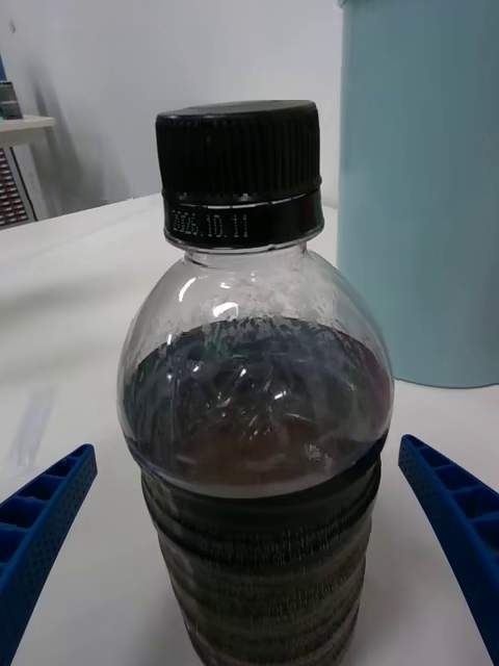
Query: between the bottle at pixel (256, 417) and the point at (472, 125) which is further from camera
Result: the point at (472, 125)
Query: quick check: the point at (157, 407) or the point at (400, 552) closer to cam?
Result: the point at (157, 407)
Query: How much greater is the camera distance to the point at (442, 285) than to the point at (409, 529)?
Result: 1.6 in
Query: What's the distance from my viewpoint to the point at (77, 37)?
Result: 45.3 in
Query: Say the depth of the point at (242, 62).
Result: 26.4 in
